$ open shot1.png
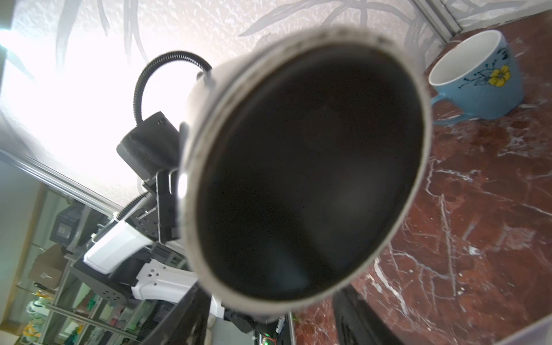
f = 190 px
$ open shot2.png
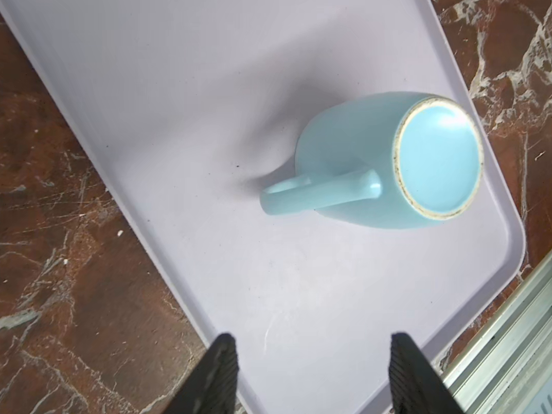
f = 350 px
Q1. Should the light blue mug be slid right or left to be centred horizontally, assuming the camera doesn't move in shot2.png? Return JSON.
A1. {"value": "left"}

